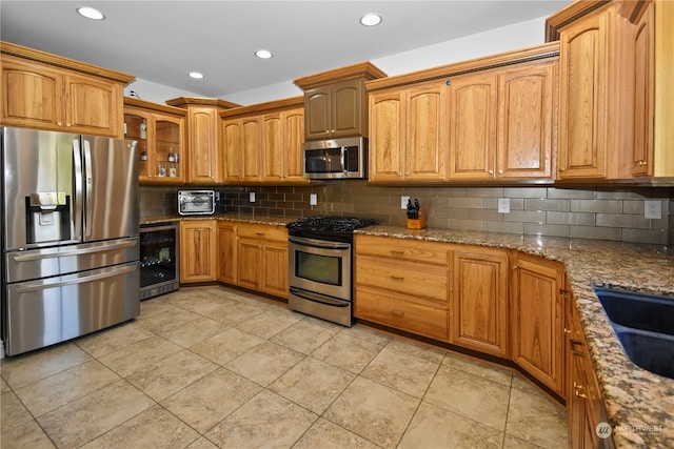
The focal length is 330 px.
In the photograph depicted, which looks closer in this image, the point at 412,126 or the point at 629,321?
the point at 629,321

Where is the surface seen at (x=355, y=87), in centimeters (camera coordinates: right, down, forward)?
(17, -130, 309)

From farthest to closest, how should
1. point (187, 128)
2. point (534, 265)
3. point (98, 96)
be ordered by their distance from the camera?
point (187, 128) → point (98, 96) → point (534, 265)

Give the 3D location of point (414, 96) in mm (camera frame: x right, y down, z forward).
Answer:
(666, -1105, 2803)

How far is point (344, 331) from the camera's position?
295cm

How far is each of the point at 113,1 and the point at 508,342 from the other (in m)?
3.79

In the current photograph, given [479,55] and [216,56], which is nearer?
[479,55]

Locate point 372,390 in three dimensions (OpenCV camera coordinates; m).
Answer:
(0.22, 1.06, 2.07)

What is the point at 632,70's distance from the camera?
1.67 m

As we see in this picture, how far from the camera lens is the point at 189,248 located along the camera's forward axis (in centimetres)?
405

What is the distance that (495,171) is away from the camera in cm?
249

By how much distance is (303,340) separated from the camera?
9.11 ft

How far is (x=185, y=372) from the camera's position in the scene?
2.27m

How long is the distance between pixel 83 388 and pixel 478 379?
257cm

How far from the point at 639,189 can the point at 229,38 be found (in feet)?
11.5

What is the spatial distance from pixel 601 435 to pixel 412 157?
92.9 inches

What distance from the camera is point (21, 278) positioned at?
2439 millimetres

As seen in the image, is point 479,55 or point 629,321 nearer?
point 629,321

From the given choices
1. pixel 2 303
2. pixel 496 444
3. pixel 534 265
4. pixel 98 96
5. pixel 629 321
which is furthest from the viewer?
pixel 98 96

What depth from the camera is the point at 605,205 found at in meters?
2.35

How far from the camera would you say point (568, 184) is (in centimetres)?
216

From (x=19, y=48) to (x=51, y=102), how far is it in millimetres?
410

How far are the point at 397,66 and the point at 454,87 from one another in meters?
0.93
